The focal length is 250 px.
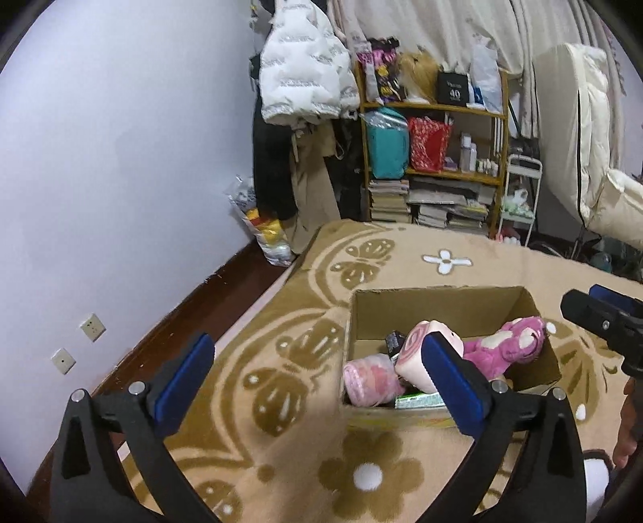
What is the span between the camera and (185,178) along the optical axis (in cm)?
91.4

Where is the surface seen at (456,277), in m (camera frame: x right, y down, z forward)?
(0.270, 0.030, 0.432)

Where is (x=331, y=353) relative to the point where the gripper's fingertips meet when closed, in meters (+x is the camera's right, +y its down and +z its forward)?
(0.020, 0.100, 0.221)

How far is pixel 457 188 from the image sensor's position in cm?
107.3

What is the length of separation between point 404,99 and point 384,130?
23.0cm

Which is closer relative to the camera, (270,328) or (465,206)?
(270,328)

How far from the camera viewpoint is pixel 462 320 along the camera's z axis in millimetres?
298

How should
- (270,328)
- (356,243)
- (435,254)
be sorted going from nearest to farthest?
(270,328), (435,254), (356,243)

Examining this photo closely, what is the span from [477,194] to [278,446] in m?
1.313

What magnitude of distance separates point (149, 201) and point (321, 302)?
0.818 meters

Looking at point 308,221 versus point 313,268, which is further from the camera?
point 308,221

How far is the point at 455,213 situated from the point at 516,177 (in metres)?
0.441

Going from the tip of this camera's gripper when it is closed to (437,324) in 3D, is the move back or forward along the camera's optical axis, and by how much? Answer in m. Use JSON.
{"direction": "forward", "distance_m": 0.101}

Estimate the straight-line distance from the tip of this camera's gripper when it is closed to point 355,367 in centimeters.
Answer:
9.8

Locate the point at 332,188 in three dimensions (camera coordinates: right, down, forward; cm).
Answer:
(7.4, -37.4, 121.0)

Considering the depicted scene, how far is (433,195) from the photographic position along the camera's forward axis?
3.648 feet

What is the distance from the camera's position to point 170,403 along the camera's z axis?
0.060 m

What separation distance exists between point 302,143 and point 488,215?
994 millimetres

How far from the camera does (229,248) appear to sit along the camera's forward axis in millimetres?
1251

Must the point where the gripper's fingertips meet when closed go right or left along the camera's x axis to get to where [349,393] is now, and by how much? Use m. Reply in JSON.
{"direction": "right", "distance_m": 0.028}

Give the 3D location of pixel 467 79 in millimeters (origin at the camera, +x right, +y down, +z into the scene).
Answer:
(661, -812, 720)

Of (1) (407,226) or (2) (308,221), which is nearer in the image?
(1) (407,226)

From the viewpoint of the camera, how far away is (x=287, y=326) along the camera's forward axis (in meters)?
0.414

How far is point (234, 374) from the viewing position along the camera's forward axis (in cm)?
33.9

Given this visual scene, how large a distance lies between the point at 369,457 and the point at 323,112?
3.067 feet

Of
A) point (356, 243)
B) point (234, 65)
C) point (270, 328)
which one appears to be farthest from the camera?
point (234, 65)

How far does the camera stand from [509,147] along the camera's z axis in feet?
2.616
